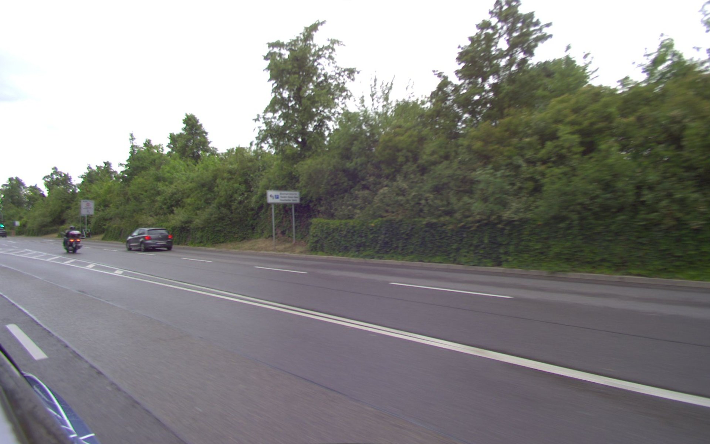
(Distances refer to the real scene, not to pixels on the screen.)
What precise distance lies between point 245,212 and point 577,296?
20008mm

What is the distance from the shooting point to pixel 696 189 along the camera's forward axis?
27.5 feet

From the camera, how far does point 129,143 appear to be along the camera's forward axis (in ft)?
146

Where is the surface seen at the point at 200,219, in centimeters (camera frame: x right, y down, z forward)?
(-981, -7, 2432)

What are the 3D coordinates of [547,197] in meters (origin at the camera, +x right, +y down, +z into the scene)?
(5.89, -0.66, 10.98)

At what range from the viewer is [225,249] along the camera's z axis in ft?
72.5

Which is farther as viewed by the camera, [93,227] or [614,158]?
[93,227]

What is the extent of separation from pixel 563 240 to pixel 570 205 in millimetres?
930

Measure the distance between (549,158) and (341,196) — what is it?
8.89m

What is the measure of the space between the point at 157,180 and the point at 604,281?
1352 inches

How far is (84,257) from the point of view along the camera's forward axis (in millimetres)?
19956

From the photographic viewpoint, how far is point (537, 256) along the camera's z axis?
1035cm

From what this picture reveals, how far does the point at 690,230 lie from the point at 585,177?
258 cm

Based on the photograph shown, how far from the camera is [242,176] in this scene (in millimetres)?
25151

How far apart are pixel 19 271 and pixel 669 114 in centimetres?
2101

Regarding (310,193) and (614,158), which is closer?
(614,158)

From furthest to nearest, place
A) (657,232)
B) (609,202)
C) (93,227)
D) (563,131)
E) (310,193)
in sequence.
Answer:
(93,227)
(310,193)
(563,131)
(609,202)
(657,232)

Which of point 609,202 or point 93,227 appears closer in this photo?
point 609,202

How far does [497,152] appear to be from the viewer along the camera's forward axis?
13045 mm

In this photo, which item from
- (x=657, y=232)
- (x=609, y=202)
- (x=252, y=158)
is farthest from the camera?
(x=252, y=158)

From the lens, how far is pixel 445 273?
10980 millimetres

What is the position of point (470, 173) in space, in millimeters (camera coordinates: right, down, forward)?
(4220, -1604, 12895)

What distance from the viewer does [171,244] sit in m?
21.1
